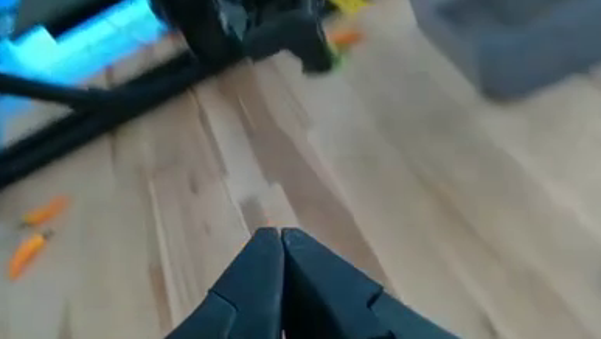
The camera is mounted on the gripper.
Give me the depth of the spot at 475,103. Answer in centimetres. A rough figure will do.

The depth is 47cm.

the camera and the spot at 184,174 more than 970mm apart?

nope

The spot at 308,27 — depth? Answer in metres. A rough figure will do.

The depth is 0.35m.

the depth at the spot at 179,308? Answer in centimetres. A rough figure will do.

Close to 43cm.

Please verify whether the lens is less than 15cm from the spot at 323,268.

yep

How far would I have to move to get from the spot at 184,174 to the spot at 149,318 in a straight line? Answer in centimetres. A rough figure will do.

~16cm

